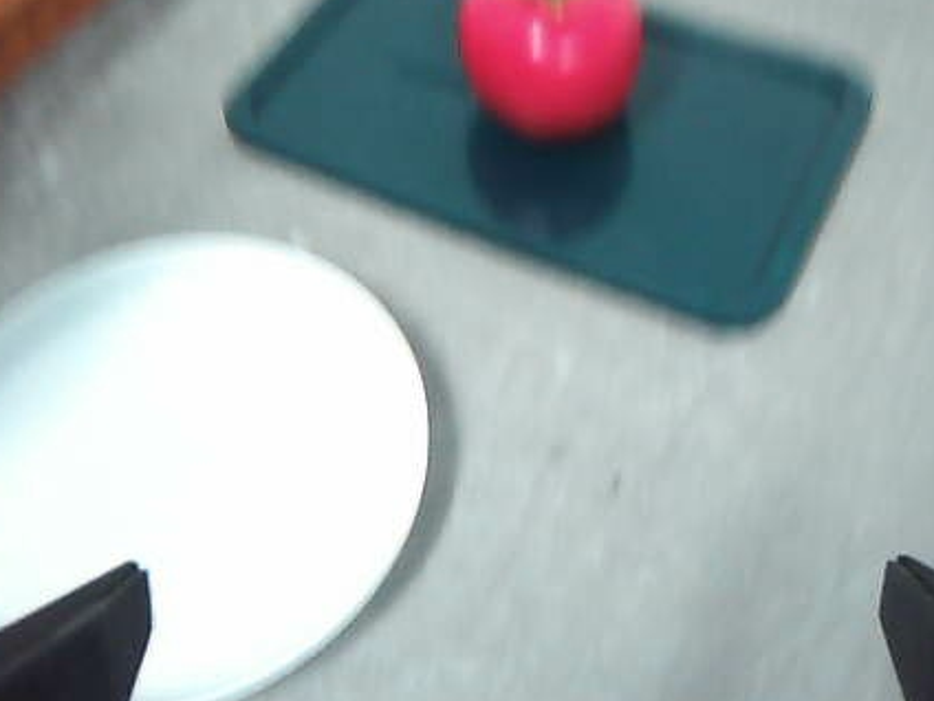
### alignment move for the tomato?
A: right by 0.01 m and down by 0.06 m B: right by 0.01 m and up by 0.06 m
B

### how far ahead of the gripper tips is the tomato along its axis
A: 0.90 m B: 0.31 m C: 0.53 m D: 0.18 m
B

